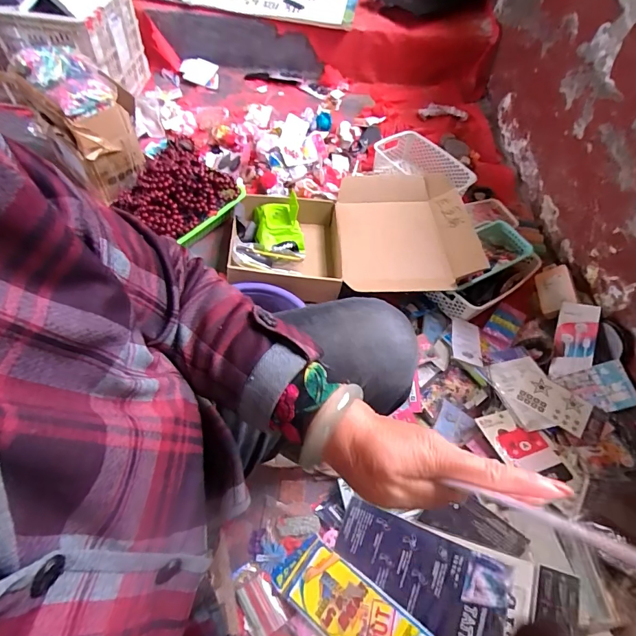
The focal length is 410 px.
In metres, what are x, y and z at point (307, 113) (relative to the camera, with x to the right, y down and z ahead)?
(-0.040, -0.757, 1.505)

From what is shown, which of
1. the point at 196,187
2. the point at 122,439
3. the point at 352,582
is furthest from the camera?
the point at 196,187

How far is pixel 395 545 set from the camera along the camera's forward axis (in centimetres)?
70.9

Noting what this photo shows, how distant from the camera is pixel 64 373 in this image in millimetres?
221

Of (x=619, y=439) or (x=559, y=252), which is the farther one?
(x=559, y=252)

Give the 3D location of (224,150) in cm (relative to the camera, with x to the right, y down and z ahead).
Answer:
(-30.6, -55.0, 133.6)

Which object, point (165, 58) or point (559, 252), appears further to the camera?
point (165, 58)

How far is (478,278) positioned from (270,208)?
1.892 ft

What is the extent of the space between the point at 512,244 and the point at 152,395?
3.478 ft

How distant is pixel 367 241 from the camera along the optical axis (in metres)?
1.159

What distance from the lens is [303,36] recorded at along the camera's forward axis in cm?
160.5

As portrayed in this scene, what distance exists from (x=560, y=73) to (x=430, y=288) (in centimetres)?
85.5

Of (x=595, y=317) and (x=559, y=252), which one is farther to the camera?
(x=559, y=252)

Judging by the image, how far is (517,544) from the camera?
670 millimetres

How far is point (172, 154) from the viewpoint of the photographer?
1.283 m

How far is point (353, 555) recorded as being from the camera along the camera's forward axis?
2.338 ft

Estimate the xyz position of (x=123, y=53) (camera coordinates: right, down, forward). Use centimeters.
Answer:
(-69.8, -95.2, 145.4)

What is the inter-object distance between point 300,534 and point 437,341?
19.98 inches

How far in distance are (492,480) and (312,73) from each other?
185.2 cm

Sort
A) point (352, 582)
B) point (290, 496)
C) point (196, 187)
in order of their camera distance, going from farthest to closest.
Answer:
point (196, 187)
point (290, 496)
point (352, 582)

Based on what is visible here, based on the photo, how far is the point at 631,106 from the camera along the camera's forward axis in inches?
36.31

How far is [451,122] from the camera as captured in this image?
1.572m

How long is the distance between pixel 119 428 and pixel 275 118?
139.9cm
